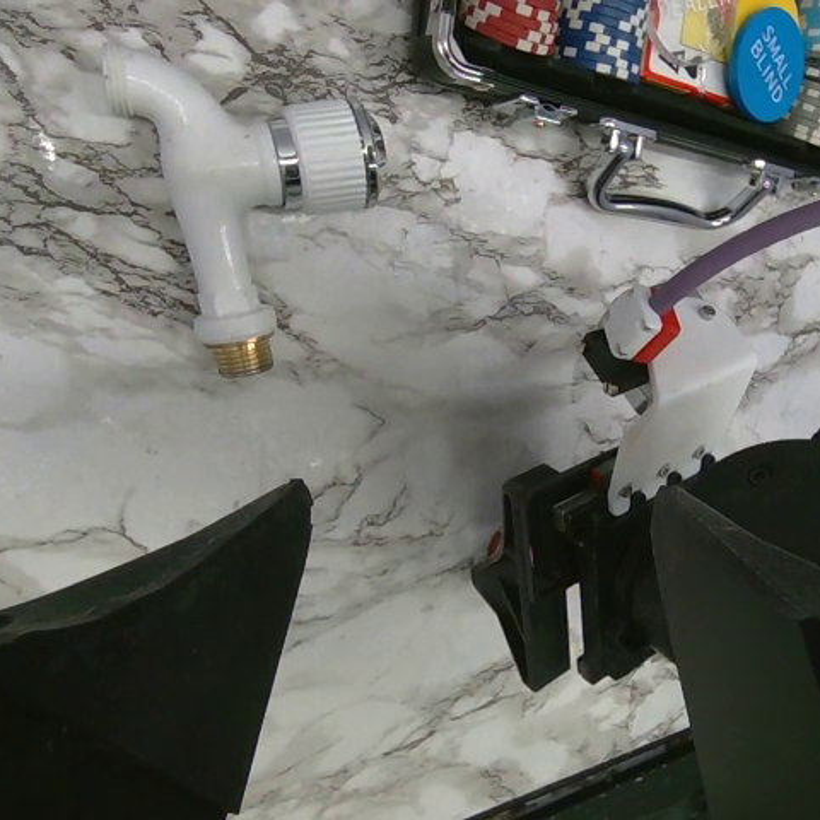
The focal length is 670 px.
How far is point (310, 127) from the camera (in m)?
0.222
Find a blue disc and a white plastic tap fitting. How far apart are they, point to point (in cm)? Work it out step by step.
Blue disc: pixel (767, 52), depth ≈ 31.6 cm
White plastic tap fitting: pixel (316, 161), depth ≈ 22.4 cm
Gap in the image plane ≈ 20.8 cm
Depth gap = 31.6 − 22.4 = 9.2 cm
Distance = √(gap in the image plane² + depth gap²) = √(20.8² + 9.2²) = 22.7 cm
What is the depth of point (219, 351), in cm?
23.7
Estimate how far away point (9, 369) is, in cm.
22.1
